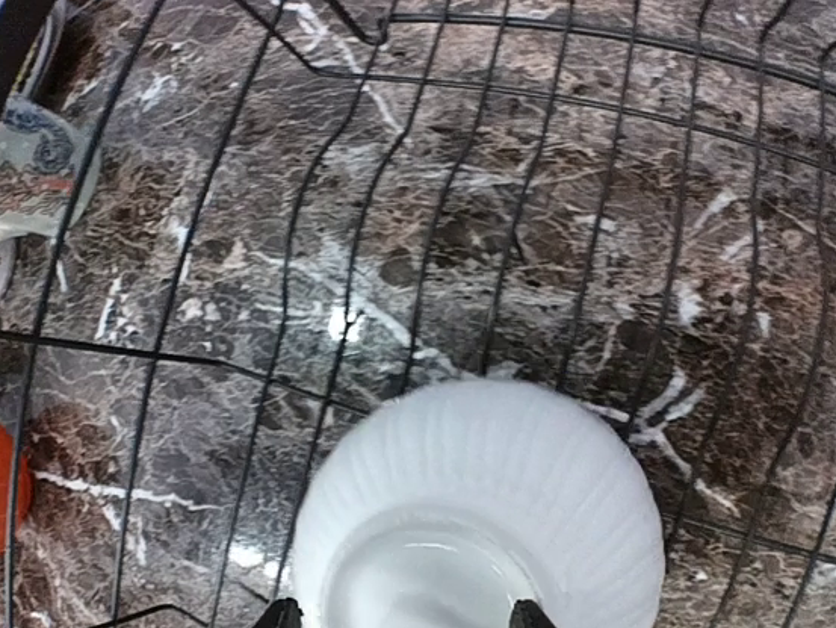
For the shortest reach from an image edge to the cup, should the arm enter from the left or right edge?
left
As the camera sees it, are both 'the gripper isn't right of the cup' and 'the cup isn't left of the gripper' true?
no
